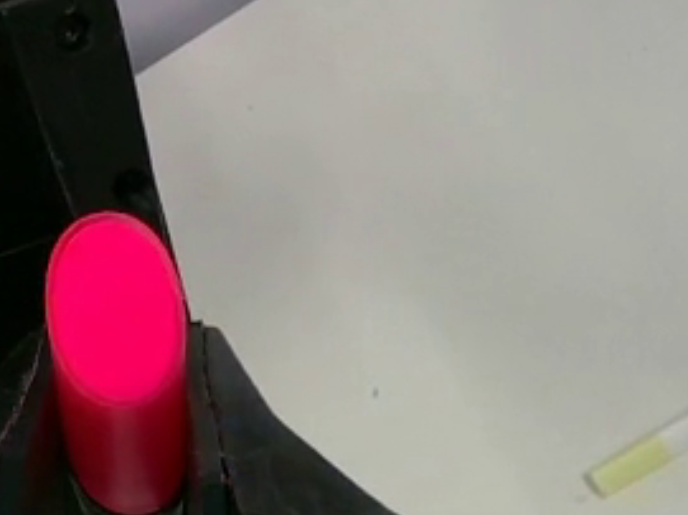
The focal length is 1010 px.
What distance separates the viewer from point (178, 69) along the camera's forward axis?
2.281ft

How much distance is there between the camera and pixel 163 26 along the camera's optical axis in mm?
731

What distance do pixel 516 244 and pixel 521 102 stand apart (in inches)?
3.57

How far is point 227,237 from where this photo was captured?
0.58 meters

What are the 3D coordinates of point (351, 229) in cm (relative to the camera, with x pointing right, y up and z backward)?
(0.3, 1.5, -55.0)

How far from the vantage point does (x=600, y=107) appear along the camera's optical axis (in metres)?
0.53

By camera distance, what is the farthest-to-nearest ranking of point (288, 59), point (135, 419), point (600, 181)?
point (288, 59)
point (600, 181)
point (135, 419)

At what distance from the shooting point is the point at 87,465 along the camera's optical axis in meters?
0.09

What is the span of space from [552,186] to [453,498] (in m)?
0.16

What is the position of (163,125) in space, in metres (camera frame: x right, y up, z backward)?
(-0.121, 0.089, -0.668)

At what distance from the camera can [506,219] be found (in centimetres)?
51.6

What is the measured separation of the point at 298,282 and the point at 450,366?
103mm

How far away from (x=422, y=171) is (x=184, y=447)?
46.6cm

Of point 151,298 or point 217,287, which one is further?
point 217,287

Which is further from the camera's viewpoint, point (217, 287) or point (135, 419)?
point (217, 287)

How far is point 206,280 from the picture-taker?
57.1 cm

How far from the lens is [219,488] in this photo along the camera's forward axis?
0.09 m

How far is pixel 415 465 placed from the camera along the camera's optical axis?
46.0 cm

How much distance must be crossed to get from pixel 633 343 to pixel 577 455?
55 millimetres

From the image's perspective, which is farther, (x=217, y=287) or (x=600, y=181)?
(x=217, y=287)

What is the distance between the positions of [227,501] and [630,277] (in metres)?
0.41

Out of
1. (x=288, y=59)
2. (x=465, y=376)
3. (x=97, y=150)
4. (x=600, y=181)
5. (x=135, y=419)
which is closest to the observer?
(x=135, y=419)

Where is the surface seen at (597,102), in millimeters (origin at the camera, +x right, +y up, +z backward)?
(126, 79, -534)
